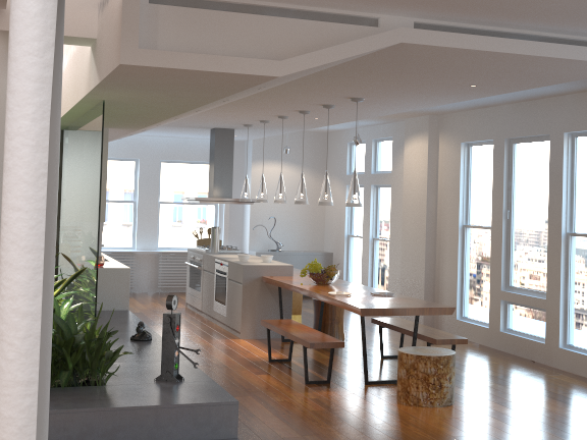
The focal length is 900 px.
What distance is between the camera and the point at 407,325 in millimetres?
8902

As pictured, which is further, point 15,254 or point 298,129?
point 298,129

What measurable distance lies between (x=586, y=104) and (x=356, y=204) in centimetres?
247

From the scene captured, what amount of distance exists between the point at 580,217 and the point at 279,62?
488 cm

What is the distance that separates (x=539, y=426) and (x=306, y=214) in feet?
28.6

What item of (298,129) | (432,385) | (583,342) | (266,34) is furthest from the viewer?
(298,129)

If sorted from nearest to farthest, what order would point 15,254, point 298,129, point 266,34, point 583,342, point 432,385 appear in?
point 15,254 < point 266,34 < point 432,385 < point 583,342 < point 298,129

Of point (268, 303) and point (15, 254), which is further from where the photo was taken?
point (268, 303)

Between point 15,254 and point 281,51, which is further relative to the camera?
point 281,51

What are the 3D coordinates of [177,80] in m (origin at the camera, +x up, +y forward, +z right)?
(0.82, 5.32, -0.68)

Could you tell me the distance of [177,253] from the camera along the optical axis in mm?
14902

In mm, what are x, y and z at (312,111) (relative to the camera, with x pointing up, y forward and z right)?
(1154, 9553, 201)

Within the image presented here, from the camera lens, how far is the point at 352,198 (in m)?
8.14

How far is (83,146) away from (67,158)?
4.80ft

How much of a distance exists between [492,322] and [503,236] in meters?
0.97

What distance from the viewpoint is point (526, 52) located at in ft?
18.0

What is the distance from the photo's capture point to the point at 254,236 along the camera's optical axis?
1475cm

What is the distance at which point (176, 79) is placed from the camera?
527cm

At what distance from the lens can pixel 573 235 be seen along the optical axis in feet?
28.9

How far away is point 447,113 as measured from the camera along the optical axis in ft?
36.4

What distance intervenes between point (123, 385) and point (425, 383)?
2.46 metres

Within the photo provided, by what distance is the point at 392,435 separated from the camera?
6.24 metres

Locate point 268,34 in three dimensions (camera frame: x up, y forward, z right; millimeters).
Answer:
(1056, 5085, -142)
